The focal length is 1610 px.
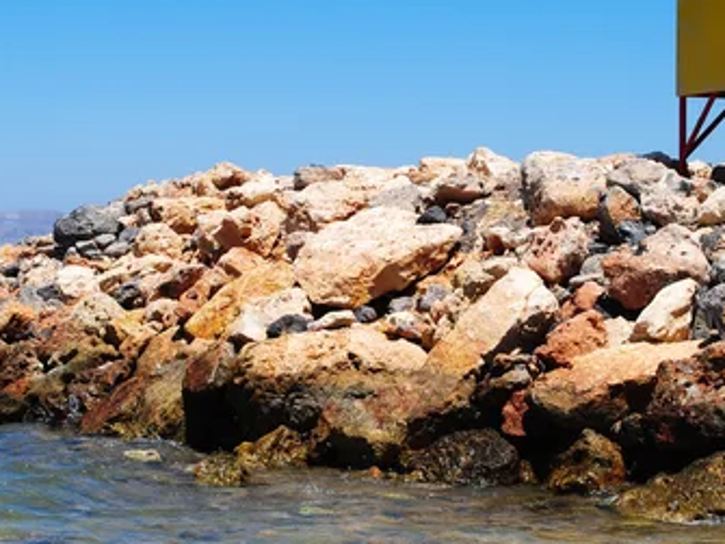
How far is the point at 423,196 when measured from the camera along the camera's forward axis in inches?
676

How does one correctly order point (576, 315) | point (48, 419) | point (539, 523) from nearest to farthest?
point (539, 523), point (576, 315), point (48, 419)

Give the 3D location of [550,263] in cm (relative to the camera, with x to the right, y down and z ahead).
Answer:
(157, -7, 1342)

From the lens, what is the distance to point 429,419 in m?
11.9

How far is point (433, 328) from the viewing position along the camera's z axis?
12974 millimetres

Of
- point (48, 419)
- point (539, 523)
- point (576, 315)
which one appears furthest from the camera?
point (48, 419)

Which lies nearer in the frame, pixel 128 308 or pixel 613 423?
pixel 613 423

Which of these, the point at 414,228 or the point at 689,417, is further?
the point at 414,228

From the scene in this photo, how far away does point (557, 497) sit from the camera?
11062mm

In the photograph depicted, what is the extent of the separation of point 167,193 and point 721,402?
12.4 meters

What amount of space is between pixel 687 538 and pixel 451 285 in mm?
4859

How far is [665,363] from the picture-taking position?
1118cm

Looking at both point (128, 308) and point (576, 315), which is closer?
point (576, 315)

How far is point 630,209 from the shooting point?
47.5 ft

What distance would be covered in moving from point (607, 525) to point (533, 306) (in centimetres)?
266

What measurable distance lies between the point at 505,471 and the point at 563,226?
10.6ft

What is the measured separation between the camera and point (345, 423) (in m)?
12.1

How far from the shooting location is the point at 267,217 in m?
17.2

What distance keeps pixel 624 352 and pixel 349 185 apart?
26.1 ft

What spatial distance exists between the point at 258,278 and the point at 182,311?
106 centimetres

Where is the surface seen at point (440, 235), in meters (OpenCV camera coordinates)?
(0.71, -0.34, 14.63)

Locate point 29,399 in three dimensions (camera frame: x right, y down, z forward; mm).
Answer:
(-3262, 1250, 15706)

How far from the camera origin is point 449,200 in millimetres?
16916
